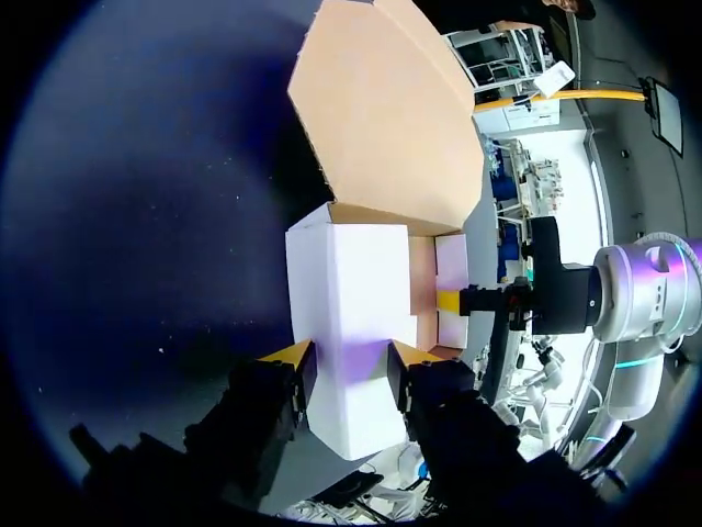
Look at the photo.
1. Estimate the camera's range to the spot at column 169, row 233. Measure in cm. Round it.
8 centimetres
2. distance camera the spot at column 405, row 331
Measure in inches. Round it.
5 inches
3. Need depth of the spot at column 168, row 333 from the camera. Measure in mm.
78 millimetres
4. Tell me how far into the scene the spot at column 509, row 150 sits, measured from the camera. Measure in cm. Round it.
336 centimetres
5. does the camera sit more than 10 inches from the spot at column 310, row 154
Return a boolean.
false
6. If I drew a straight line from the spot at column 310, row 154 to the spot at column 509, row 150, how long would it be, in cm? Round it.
486 centimetres
